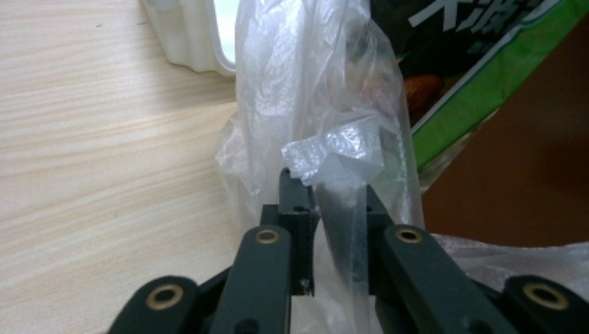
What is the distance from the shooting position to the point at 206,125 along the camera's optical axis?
0.647 feet

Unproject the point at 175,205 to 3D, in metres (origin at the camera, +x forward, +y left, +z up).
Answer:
(0.159, 0.063, -0.020)

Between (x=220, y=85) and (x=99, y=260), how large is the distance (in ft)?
0.458

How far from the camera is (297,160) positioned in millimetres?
94

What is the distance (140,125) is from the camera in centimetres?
18.9

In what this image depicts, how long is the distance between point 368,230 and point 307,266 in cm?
1.9

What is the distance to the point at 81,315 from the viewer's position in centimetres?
12.2

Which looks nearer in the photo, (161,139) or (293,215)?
(293,215)

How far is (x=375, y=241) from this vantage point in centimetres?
7.8

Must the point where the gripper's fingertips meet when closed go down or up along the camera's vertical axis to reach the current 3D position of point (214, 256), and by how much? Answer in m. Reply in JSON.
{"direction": "down", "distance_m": 0.036}

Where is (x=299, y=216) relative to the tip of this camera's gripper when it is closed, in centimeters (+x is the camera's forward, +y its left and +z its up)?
(-3.4, 0.8, -0.5)

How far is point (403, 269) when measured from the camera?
6.1 cm

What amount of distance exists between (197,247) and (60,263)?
2.31 inches

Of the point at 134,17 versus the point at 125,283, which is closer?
the point at 125,283

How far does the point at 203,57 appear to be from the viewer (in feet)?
0.711

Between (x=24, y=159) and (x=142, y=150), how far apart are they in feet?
0.192

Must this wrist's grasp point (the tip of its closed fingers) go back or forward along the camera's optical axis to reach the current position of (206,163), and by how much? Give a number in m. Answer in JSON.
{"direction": "forward", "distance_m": 0.065}

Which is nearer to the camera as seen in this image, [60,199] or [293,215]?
[293,215]

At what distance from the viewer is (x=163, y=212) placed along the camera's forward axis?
0.511 feet

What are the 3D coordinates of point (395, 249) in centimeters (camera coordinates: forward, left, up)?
(6.6, -2.2, -1.8)

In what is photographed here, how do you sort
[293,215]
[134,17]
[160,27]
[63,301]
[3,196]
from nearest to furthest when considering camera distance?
[293,215]
[63,301]
[3,196]
[160,27]
[134,17]

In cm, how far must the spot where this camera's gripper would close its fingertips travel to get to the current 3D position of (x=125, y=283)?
9.7

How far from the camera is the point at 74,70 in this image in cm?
20.9

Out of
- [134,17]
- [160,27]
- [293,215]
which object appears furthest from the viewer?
[134,17]

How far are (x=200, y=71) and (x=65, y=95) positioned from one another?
0.290 ft

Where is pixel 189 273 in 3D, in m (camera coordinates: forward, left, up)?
(0.139, 0.049, -0.049)
